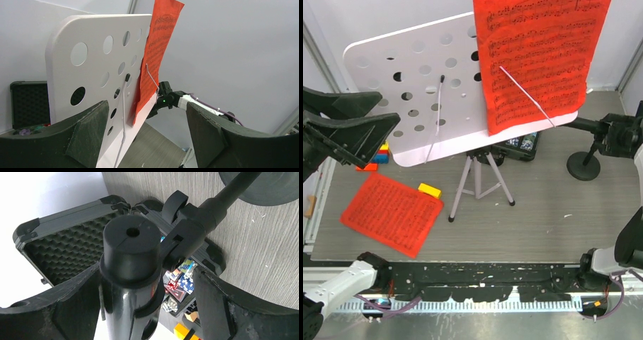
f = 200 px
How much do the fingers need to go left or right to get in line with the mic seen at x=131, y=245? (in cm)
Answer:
The arm's lateral step to align the jaws with the mic seen at x=131, y=245 is 0.6cm to the left.
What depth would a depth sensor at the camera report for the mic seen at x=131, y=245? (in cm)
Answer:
In this image, the depth of the mic seen at x=131, y=245 is roughly 8.7cm.
